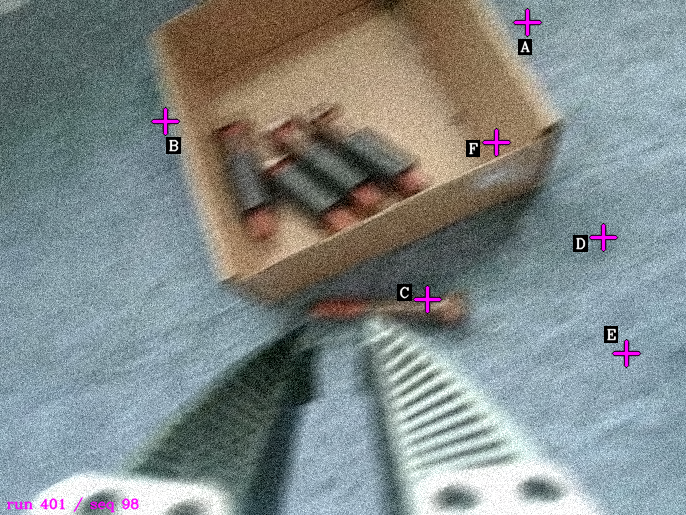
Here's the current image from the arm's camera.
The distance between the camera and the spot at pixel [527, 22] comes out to 28 cm.
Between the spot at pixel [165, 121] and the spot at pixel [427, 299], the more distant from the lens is the spot at pixel [165, 121].
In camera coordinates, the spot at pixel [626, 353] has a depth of 22 cm.
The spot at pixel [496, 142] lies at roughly 25 cm from the camera.
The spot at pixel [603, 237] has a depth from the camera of 24 cm.
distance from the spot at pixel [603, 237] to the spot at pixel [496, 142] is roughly 7 cm
